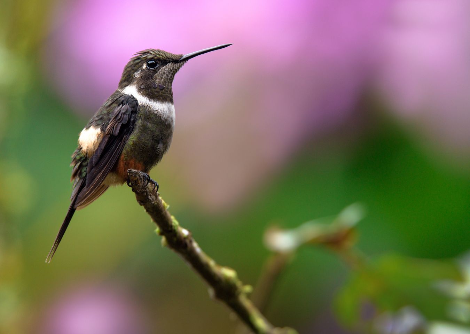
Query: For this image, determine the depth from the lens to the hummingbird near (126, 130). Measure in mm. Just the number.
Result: 180
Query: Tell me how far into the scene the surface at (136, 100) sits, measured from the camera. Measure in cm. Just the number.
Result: 18.5
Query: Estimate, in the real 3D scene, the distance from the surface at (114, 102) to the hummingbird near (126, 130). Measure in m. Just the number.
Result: 0.009
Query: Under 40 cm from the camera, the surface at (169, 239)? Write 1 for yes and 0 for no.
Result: 1
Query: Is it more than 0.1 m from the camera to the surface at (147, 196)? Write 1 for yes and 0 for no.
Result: 1
